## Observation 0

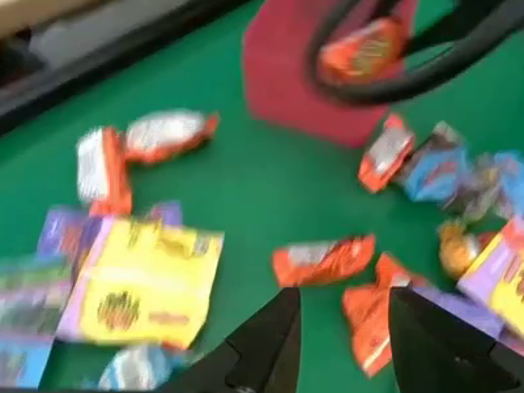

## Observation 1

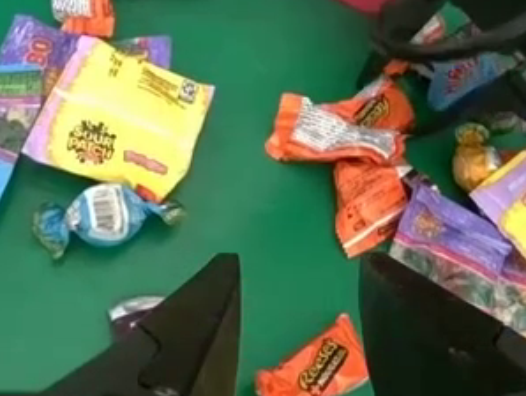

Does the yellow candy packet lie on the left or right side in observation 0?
left
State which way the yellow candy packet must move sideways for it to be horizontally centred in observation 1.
right
